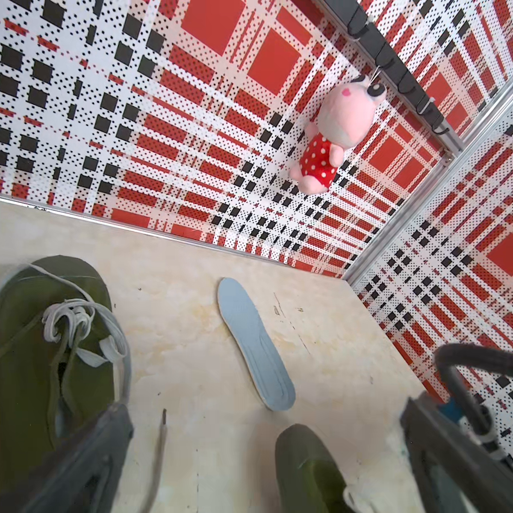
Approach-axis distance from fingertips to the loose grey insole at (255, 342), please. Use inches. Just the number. 11.4
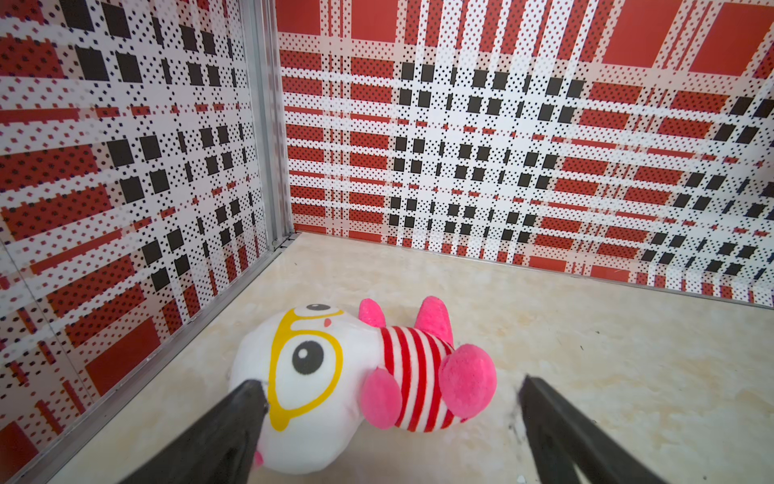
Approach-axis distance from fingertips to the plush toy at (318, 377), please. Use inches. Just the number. 2.2
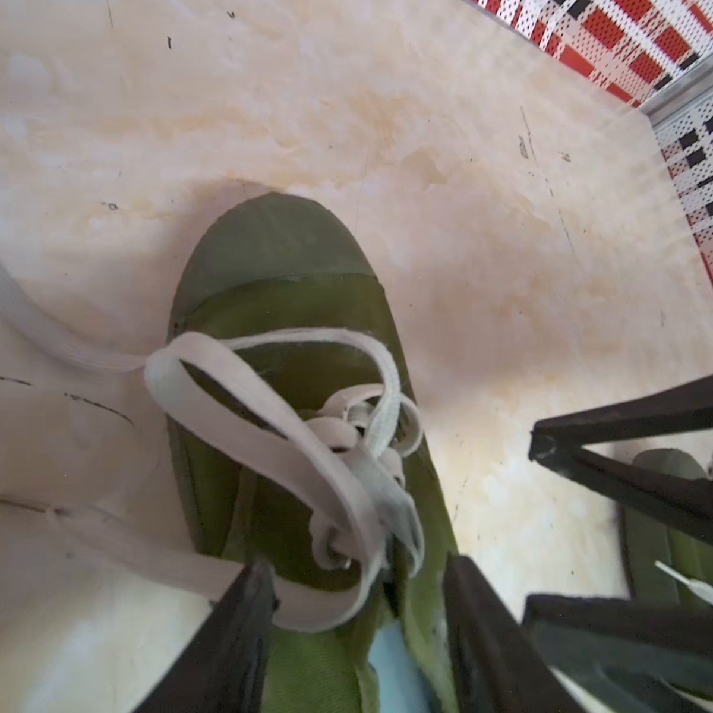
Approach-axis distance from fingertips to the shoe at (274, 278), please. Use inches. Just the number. 3.2
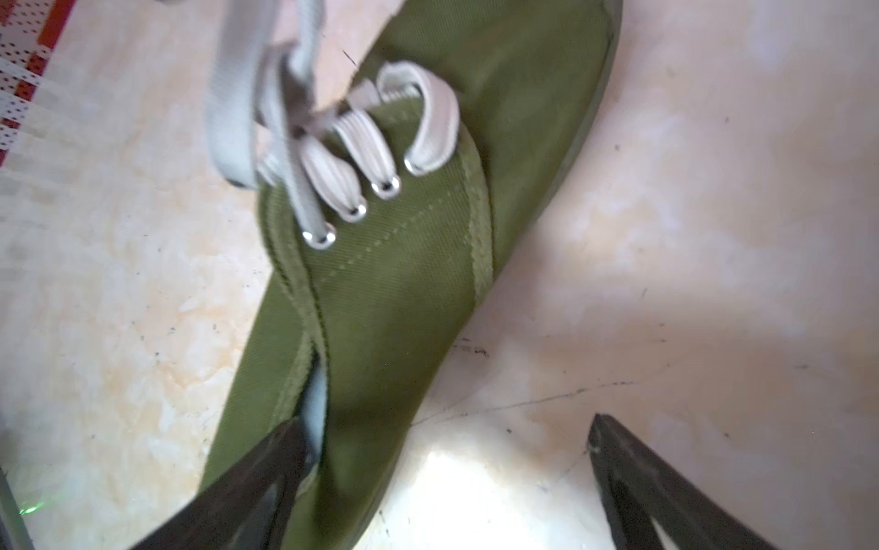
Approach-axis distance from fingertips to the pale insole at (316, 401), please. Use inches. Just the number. 0.2
